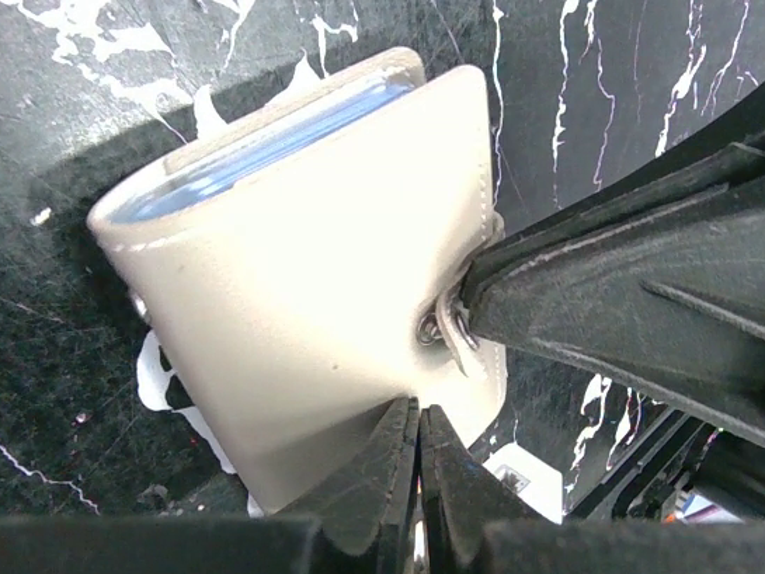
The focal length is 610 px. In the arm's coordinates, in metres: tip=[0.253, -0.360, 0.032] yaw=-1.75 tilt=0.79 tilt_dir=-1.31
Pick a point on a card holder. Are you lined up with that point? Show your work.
Card holder: at (289, 265)
Going straight down, the gripper lands at: (362, 377)
Gap right in the picture ~ -0.028 m
Gap up in the picture ~ 0.050 m
Picture right, in the arm's axes = (cos(yaw), sin(yaw)) = (cos(-1.75), sin(-1.75)) = (-0.178, -0.984)
Picture up, in the arm's axes = (-sin(yaw), cos(yaw)) = (0.984, -0.178)
Move = gap right * picture right + gap up * picture up = -0.028 * (-0.178, -0.984) + 0.050 * (0.984, -0.178) = (0.054, 0.019) m
New position = tip + move = (0.253, -0.360) + (0.054, 0.019) = (0.307, -0.341) m
Distance to move = sqrt(0.054**2 + 0.019**2) = 0.057 m
Lined up (within 0.02 m)? 0.057 >= 0.02, so no
